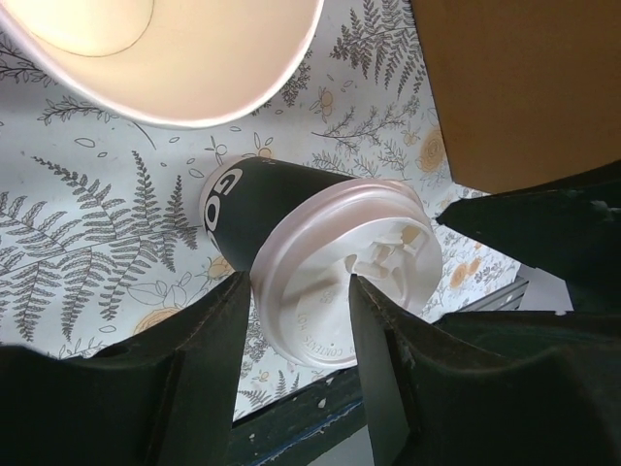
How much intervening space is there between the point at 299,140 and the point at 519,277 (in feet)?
2.081

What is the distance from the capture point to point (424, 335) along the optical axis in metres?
0.085

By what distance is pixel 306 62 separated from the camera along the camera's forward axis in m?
0.242

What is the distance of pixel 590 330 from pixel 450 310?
0.468 m

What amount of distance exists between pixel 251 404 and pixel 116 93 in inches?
12.10

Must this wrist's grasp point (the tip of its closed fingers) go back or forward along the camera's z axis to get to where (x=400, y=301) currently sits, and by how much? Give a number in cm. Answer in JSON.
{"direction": "forward", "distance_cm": 2.5}

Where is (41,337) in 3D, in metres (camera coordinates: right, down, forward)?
(-0.140, 0.054, 0.201)

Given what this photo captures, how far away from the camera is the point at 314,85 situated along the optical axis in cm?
25.3

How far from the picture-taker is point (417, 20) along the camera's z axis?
28.5 cm

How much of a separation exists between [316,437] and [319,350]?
325mm

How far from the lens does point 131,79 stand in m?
0.100

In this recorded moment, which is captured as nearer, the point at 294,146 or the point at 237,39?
the point at 237,39

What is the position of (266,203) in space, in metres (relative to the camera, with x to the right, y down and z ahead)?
(-0.017, -0.016, 0.182)

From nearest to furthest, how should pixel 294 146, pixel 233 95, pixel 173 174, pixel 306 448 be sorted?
1. pixel 233 95
2. pixel 173 174
3. pixel 294 146
4. pixel 306 448

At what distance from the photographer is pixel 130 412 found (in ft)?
0.172

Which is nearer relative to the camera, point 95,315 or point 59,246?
point 59,246

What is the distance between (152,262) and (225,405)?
144 millimetres

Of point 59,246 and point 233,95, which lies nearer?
point 233,95

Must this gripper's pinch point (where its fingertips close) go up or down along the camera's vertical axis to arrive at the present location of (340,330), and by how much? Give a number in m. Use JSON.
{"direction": "down", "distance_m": 0.023}

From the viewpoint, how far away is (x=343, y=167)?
0.299 m

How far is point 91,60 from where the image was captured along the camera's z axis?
0.160 metres

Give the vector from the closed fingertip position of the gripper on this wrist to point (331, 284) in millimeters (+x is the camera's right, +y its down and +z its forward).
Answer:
(13, 1, 1)

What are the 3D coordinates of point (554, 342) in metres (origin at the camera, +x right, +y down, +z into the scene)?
(0.084, 0.035, 0.126)

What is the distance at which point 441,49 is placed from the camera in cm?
28.9

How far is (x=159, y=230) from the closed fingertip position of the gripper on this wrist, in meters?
0.111

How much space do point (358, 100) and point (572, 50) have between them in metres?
0.133

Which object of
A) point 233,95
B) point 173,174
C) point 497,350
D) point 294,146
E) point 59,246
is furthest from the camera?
point 294,146
